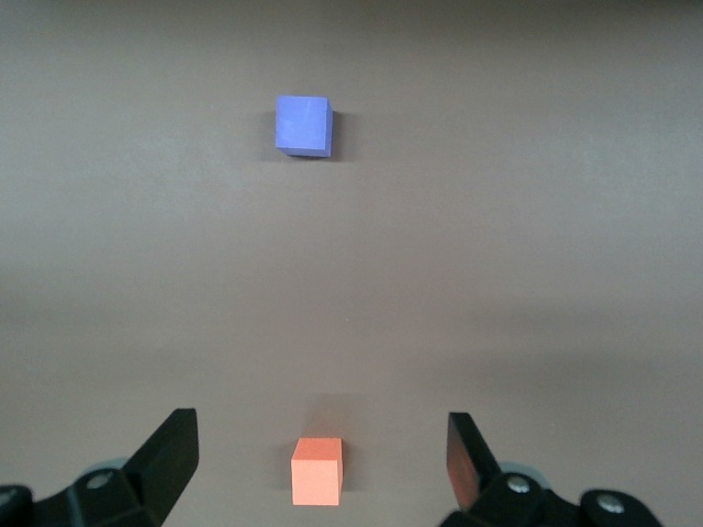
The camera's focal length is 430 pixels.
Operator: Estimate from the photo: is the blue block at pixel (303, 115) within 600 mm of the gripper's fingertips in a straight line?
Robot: Yes
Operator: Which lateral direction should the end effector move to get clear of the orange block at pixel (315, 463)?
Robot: right
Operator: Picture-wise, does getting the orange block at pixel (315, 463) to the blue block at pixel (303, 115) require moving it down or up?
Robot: up
